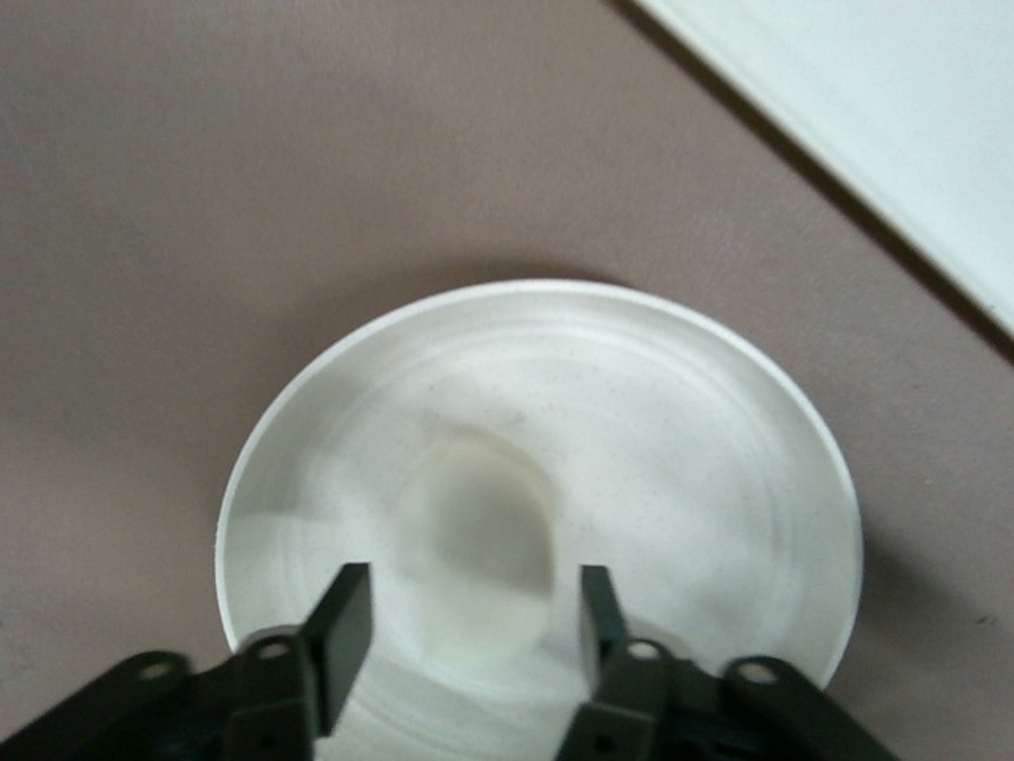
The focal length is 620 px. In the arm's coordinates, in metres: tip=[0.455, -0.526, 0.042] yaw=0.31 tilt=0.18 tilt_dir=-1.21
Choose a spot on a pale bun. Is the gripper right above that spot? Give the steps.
Pale bun: at (477, 533)
Going straight down, the gripper lands at: (478, 549)
Gap right in the picture ≈ 0.000 m
Gap up in the picture ≈ 0.005 m
Picture right, in the arm's axes = (cos(yaw), sin(yaw)) = (cos(0.31), sin(0.31)) = (0.952, 0.305)
Picture up, in the arm's axes = (-sin(yaw), cos(yaw)) = (-0.305, 0.952)
Move = gap right · picture right + gap up · picture up = 0.000 · (0.952, 0.305) + 0.005 · (-0.305, 0.952) = (-0.002, 0.005) m
New position = tip + move = (0.455, -0.526) + (-0.002, 0.005) = (0.453, -0.521) m
Distance to move = √((-0.002)² + 0.005²) = 0.005 m
Lined up (within 0.02 m)? 0.005 < 0.02, so yes
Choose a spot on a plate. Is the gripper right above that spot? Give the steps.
Plate: at (713, 428)
Going straight down, the gripper lands at: (478, 549)
Gap right in the picture ≈ 0.070 m
Gap up in the picture ≈ 0.043 m
Picture right, in the arm's axes = (cos(yaw), sin(yaw)) = (cos(0.31), sin(0.31)) = (0.952, 0.305)
Picture up, in the arm's axes = (-sin(yaw), cos(yaw)) = (-0.305, 0.952)
Move = gap right · picture right + gap up · picture up = 0.070 · (0.952, 0.305) + 0.043 · (-0.305, 0.952) = (0.054, 0.062) m
New position = tip + move = (0.455, -0.526) + (0.054, 0.062) = (0.509, -0.464) m
Distance to move = √(0.054² + 0.062²) = 0.082 m
Lined up (within 0.02 m)? 0.082 ≥ 0.02, so no
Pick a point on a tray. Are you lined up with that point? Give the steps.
Tray: at (888, 126)
Going straight down, the gripper lands at: (478, 549)
Gap right in the picture ≈ 0.115 m
Gap up in the picture ≈ 0.126 m
Picture right, in the arm's axes = (cos(yaw), sin(yaw)) = (cos(0.31), sin(0.31)) = (0.952, 0.305)
Picture up, in the arm's axes = (-sin(yaw), cos(yaw)) = (-0.305, 0.952)
Move = gap right · picture right + gap up · picture up = 0.115 · (0.952, 0.305) + 0.126 · (-0.305, 0.952) = (0.071, 0.155) m
New position = tip + move = (0.455, -0.526) + (0.071, 0.155) = (0.526, -0.371) m
Distance to move = √(0.071² + 0.155²) = 0.170 m
Lined up (within 0.02 m)? 0.170 ≥ 0.02, so no
